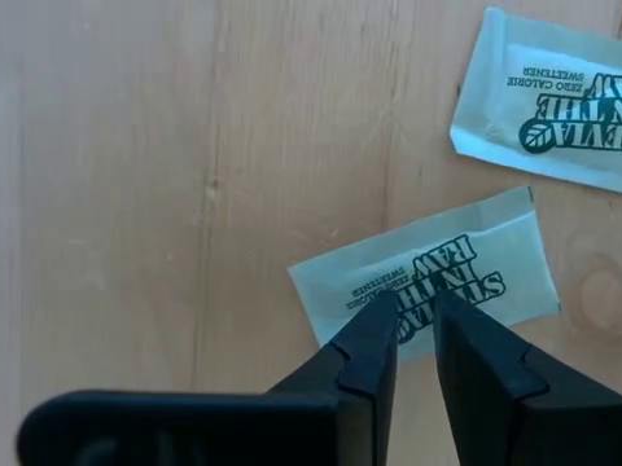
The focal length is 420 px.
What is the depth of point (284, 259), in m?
0.10
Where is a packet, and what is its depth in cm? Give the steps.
Pixel: (587, 110)
Endpoints: (572, 180), (607, 37)
Size in the image = √((607 − 572)² + (180 − 37)²) = 147 px
Real size ≈ 3.1 cm
Depth = focal length × real size / size in the image = 420 × 3.1 / 147 = 8.9 cm
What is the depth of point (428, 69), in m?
0.09
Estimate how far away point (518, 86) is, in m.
0.09
